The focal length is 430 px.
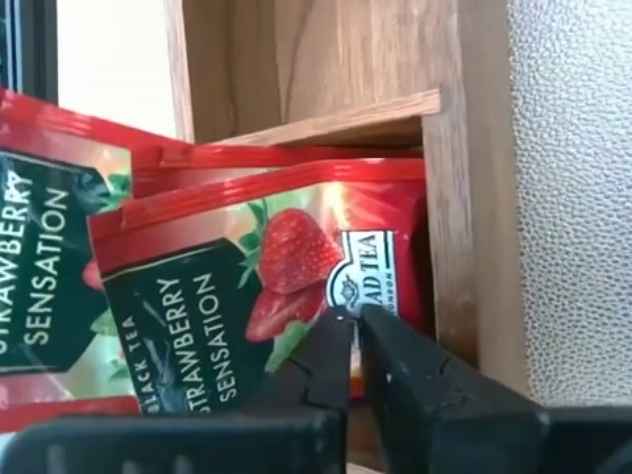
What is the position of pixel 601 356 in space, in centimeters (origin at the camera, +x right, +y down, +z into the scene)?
(6.9, 2.9, 10.3)

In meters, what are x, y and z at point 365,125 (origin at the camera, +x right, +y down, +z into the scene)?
(0.011, -0.025, 0.097)

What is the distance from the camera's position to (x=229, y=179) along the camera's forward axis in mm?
98

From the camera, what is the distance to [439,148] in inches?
3.48

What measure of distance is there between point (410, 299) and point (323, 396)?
0.150ft

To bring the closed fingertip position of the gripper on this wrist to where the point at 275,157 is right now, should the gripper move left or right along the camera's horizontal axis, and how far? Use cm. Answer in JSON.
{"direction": "left", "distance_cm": 1.9}

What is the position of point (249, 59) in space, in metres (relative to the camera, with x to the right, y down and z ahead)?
(-0.024, -0.063, 0.153)

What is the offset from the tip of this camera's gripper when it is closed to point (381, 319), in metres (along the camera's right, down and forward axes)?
(0.006, -0.002, -0.017)

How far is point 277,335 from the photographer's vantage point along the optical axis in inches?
4.03

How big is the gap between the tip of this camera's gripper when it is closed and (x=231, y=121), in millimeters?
81

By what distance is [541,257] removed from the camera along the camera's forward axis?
11.0cm

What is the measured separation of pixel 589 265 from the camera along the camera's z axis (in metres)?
0.103

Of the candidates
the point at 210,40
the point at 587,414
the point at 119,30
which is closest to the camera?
the point at 587,414

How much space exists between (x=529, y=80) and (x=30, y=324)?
0.133m

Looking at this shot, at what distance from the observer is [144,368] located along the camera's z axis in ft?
0.315

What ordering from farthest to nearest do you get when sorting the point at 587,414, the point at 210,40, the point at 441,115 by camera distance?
the point at 210,40 > the point at 441,115 > the point at 587,414

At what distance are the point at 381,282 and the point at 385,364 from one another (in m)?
0.025

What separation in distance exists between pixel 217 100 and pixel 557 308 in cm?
12.0

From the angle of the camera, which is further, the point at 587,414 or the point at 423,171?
the point at 423,171

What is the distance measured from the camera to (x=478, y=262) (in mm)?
89

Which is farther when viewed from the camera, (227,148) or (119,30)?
(119,30)

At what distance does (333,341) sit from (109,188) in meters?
0.061

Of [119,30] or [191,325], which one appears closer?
[191,325]

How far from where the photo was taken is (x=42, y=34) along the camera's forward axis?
24.5cm

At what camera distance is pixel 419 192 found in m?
0.101

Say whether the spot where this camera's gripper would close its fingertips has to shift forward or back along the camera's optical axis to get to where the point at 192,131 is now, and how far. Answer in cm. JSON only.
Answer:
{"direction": "forward", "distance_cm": 2.7}

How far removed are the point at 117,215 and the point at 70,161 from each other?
17 millimetres
